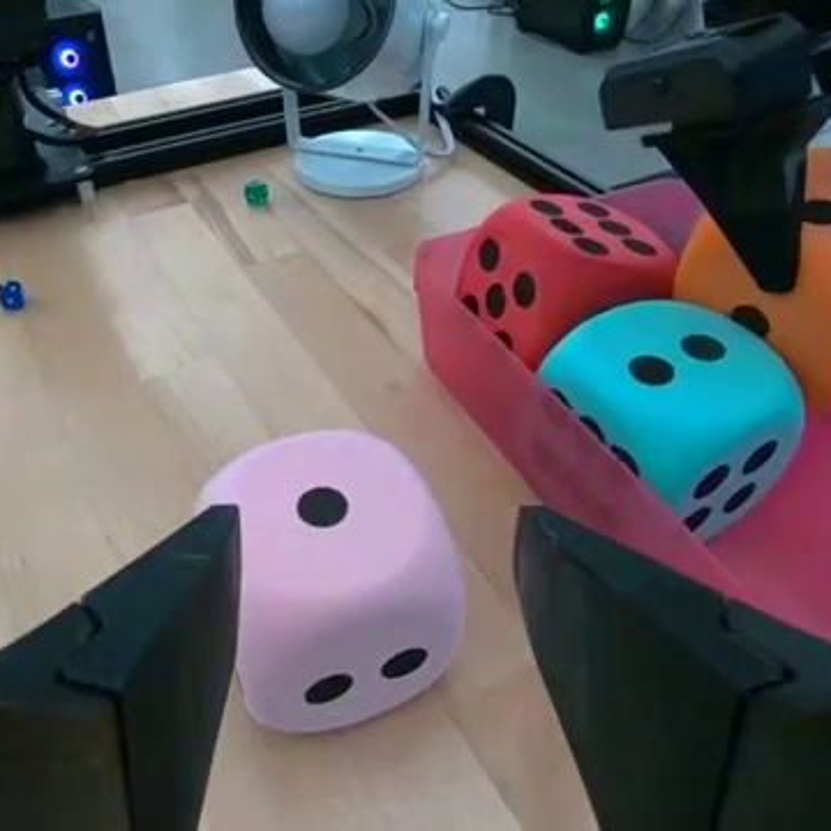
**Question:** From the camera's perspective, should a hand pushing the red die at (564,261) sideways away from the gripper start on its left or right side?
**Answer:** left

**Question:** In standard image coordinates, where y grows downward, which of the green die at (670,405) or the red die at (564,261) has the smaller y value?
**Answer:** the red die

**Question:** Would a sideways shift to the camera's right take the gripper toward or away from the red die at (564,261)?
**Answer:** toward

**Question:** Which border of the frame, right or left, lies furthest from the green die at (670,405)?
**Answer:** left

